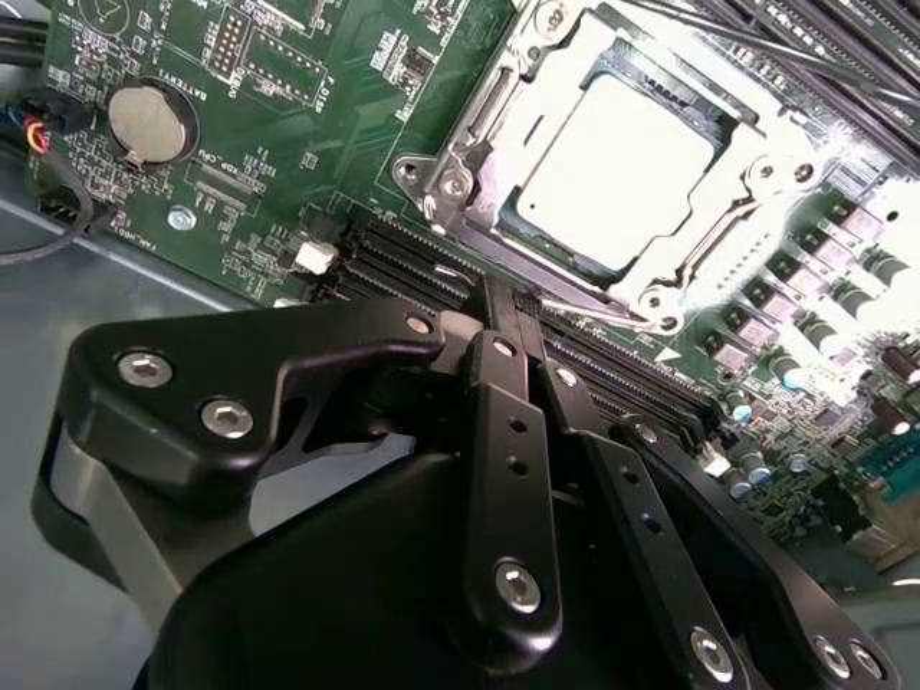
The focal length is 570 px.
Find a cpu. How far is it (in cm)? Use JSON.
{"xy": [618, 151], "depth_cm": 14.7}
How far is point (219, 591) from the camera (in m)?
0.057
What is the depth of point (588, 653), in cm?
6.8
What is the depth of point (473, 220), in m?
0.161
